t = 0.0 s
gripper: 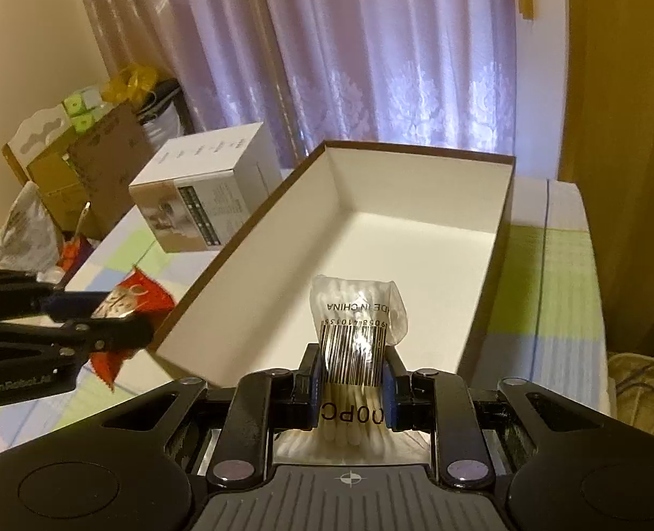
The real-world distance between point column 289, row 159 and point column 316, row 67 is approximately 0.430 m.
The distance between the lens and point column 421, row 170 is 0.467 m.
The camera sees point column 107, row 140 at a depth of 1.214 m.
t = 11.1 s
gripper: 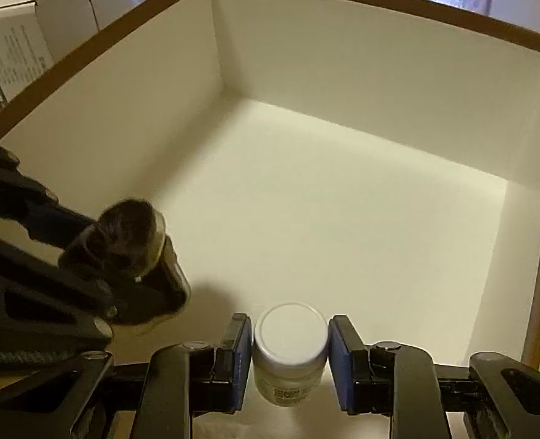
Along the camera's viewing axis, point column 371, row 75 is 0.299 m out.
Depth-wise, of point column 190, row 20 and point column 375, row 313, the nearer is point column 375, row 313.
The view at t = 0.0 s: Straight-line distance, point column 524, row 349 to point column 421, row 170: 0.242 m.
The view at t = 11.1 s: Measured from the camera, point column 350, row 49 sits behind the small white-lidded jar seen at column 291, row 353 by 0.169 m.
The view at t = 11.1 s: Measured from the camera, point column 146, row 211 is 0.196 m away.
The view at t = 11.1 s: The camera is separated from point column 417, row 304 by 0.251 m.
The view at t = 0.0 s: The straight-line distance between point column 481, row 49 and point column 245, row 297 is 1.201 m.
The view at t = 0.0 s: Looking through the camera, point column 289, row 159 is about 1.679 m away.
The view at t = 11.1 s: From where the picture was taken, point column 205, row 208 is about 0.306 m away.
